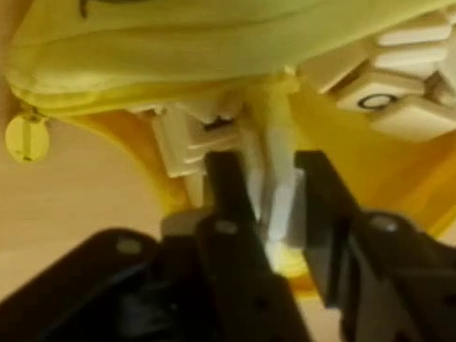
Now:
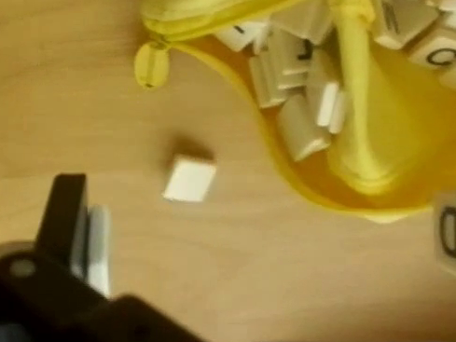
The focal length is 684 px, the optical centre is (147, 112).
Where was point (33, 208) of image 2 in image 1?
out of view
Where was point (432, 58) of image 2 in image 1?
[363, 102]
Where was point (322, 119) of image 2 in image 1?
hidden
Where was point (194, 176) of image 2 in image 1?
hidden
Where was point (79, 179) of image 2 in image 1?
on the gripper
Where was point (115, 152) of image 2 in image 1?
out of view
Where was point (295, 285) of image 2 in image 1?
out of view
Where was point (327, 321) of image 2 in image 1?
out of view
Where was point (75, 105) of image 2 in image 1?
out of view
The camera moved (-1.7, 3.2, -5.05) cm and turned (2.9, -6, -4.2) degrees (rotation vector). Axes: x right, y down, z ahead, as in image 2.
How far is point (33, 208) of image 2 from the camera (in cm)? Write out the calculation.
Match in image 1: out of view, so can't triangulate
Depth ≈ 29.0 cm
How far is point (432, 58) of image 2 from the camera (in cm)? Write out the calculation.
Match in image 1: (363, 102)
Lens distortion: small
With the camera's turn undone = (363, 102) rotated by (-2.9, 6, 4.2) degrees = (444, 156)
Disparity in y = 156 − 58 = 98 px
Pixels from centre = 156 − 112 = 44 px
Depth = (focal length × move down − pixels from centre × move ahead) ÷ disparity = (684 × 3.2 − 44 × (-5.05)) ÷ 98 = (2188.8 − (-222.2)) ÷ 98 = 2411 ÷ 98 = 24.6 cm
